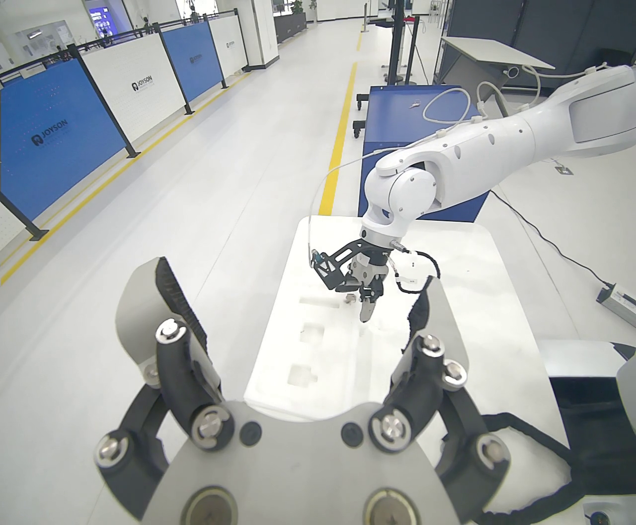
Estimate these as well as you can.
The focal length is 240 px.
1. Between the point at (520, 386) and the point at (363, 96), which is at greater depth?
point at (363, 96)
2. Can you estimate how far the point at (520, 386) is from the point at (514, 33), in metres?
4.42
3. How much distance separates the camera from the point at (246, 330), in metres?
1.24
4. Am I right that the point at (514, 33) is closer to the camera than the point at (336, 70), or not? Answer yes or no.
Yes
